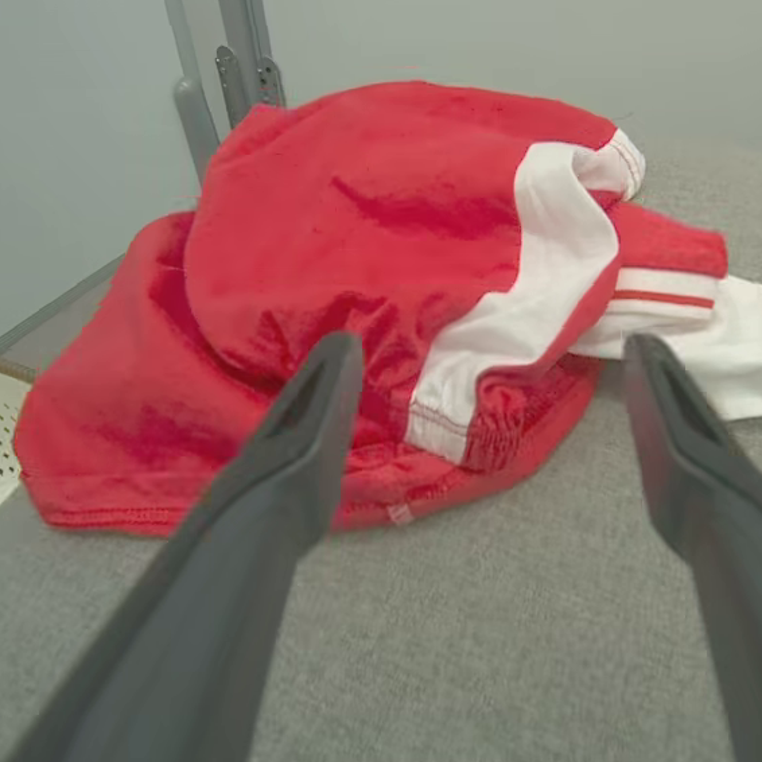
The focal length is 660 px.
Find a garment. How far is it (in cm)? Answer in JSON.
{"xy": [419, 218], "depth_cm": 24.8}
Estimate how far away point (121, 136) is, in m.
0.711
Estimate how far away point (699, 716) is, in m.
0.172
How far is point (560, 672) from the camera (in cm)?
18.1
